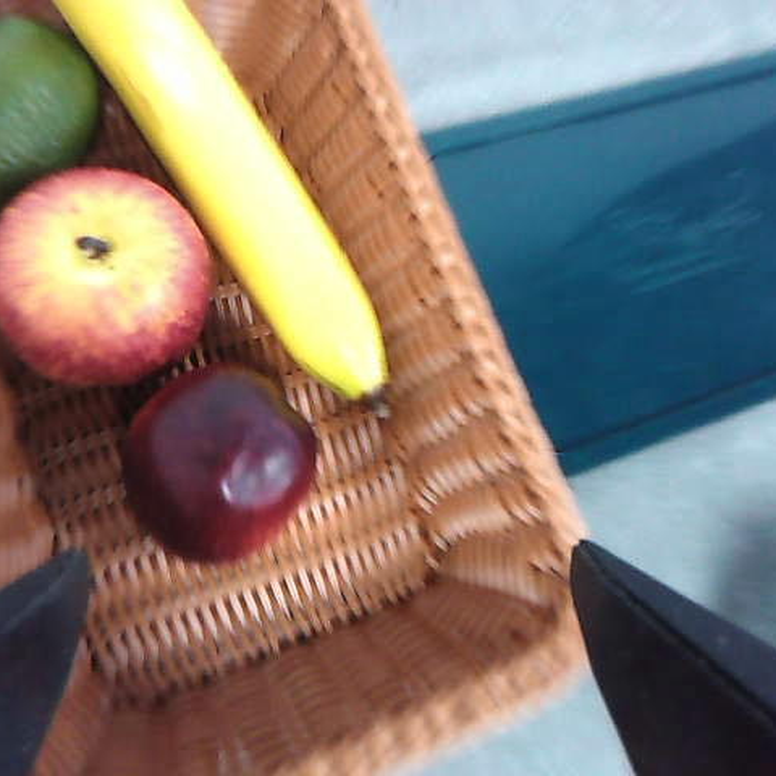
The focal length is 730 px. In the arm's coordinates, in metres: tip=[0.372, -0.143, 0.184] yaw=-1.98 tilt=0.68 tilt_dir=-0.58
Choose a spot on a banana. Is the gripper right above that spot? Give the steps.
Banana: at (231, 194)
Where the gripper would land: (278, 596)
Error right in the picture ≈ -0.022 m
Error up in the picture ≈ 0.134 m
Picture right, in the arm's axes = (cos(yaw), sin(yaw)) = (cos(-1.98), sin(-1.98)) = (-0.398, -0.917)
Picture up, in the arm's axes = (-sin(yaw), cos(yaw)) = (0.917, -0.398)
Move = error right × picture right + error up × picture up = -0.022 × (-0.398, -0.917) + 0.134 × (0.917, -0.398) = (0.132, -0.033) m
Target = tip + move = (0.372, -0.143) + (0.132, -0.033) = (0.504, -0.176) m
Length of the move = √(0.132² + (-0.033)²) = 0.136 m
Lined up (within 0.02 m)? 0.136 ≥ 0.02, so no
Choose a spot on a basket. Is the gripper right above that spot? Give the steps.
Basket: at (450, 469)
Where the gripper would land: (278, 596)
Error right in the picture ≈ 0.060 m
Error up in the picture ≈ 0.043 m
Picture right, in the arm's axes = (cos(yaw), sin(yaw)) = (cos(-1.98), sin(-1.98)) = (-0.398, -0.917)
Picture up, in the arm's axes = (-sin(yaw), cos(yaw)) = (0.917, -0.398)
Move = error right × picture right + error up × picture up = 0.060 × (-0.398, -0.917) + 0.043 × (0.917, -0.398) = (0.016, -0.072) m
Target = tip + move = (0.372, -0.143) + (0.016, -0.072) = (0.388, -0.215) m
Length of the move = √(0.016² + (-0.072)²) = 0.074 m
Lined up (within 0.02 m)? 0.074 ≥ 0.02, so no
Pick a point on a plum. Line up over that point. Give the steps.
Plum: at (219, 463)
Where the gripper would land: (278, 596)
Error right in the picture ≈ -0.023 m
Error up in the picture ≈ 0.037 m
Picture right, in the arm's axes = (cos(yaw), sin(yaw)) = (cos(-1.98), sin(-1.98)) = (-0.398, -0.917)
Picture up, in the arm's axes = (-sin(yaw), cos(yaw)) = (0.917, -0.398)
Move = error right × picture right + error up × picture up = -0.023 × (-0.398, -0.917) + 0.037 × (0.917, -0.398) = (0.043, 0.006) m
Target = tip + move = (0.372, -0.143) + (0.043, 0.006) = (0.415, -0.137) m
Length of the move = √(0.043² + 0.006²) = 0.043 m
Lined up before moving (within 0.02 m)? 0.043 ≥ 0.02, so no
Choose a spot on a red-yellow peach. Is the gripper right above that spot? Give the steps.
Red-yellow peach: at (97, 275)
Where the gripper would land: (278, 596)
Error right in the picture ≈ -0.060 m
Error up in the picture ≈ 0.091 m
Picture right, in the arm's axes = (cos(yaw), sin(yaw)) = (cos(-1.98), sin(-1.98)) = (-0.398, -0.917)
Picture up, in the arm's axes = (-sin(yaw), cos(yaw)) = (0.917, -0.398)
Move = error right × picture right + error up × picture up = -0.060 × (-0.398, -0.917) + 0.091 × (0.917, -0.398) = (0.107, 0.019) m
Target = tip + move = (0.372, -0.143) + (0.107, 0.019) = (0.479, -0.124) m
Length of the move = √(0.107² + 0.019²) = 0.109 m
Lined up (within 0.02 m)? 0.109 ≥ 0.02, so no
